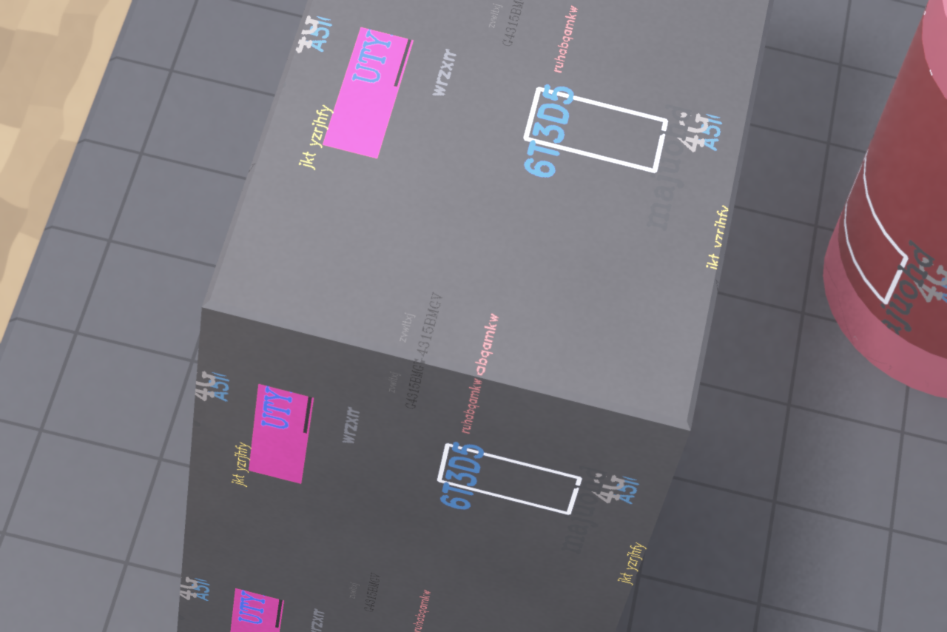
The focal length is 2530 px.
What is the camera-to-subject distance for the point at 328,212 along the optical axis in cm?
33.6

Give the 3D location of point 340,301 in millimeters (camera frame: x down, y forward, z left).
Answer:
(-2, 328, 17)

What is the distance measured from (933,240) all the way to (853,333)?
0.048 m

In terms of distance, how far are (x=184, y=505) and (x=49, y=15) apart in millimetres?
1033

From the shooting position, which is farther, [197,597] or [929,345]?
[929,345]

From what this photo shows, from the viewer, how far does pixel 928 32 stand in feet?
1.777

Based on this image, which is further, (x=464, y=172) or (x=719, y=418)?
(x=719, y=418)

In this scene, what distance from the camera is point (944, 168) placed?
547 millimetres

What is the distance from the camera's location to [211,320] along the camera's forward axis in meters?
0.327

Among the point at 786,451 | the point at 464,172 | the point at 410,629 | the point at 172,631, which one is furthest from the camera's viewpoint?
the point at 786,451

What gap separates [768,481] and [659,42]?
0.775ft

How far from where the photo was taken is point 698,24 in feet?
1.195

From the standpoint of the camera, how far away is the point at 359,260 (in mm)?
332

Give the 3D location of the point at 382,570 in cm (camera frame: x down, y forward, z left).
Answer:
(3.7, 36.9, 1.3)

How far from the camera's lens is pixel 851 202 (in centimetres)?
59.5

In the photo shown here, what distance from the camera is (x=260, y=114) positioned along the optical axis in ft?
2.043

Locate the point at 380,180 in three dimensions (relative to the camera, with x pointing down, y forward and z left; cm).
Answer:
(-1.8, 34.0, 1.3)

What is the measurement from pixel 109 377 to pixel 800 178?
182 millimetres

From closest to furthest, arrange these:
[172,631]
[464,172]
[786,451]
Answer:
[464,172]
[172,631]
[786,451]

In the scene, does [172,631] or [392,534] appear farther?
[172,631]

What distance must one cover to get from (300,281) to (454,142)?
0.106 ft

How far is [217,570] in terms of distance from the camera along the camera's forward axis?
0.380m

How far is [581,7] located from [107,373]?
240 mm
